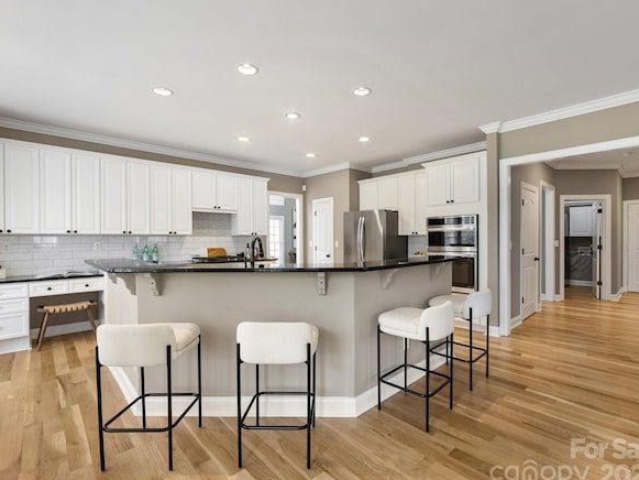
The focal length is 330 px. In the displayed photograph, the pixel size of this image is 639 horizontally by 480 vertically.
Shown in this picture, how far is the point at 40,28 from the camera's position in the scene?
7.45ft

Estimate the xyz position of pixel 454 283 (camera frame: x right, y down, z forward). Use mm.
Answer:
(1935, 618, 4679)

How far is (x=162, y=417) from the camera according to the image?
2.42 m

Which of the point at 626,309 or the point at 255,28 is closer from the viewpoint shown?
the point at 255,28

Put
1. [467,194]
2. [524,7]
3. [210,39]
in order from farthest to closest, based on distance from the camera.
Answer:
[467,194] → [210,39] → [524,7]

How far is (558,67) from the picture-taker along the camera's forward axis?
268 cm

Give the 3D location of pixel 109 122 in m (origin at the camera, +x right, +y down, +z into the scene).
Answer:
(-2.52, -1.41, 4.12)

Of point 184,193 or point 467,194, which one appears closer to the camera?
point 467,194

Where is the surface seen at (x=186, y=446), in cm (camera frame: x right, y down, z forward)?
(-81, 127, 209)

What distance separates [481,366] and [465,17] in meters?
2.96

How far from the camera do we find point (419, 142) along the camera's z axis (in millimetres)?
4900

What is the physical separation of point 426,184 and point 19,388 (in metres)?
5.39

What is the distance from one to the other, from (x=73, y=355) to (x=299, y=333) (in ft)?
10.9

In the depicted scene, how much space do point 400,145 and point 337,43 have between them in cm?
292

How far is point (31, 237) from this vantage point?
4378 mm

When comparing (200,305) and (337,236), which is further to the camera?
(337,236)

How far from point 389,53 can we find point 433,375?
9.23ft

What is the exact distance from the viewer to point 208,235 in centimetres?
592

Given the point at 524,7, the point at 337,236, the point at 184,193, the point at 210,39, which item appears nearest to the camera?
the point at 524,7

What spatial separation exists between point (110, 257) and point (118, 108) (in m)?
2.25

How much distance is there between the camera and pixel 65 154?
14.2 ft

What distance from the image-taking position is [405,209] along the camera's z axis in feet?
18.8

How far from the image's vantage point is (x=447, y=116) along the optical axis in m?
3.84
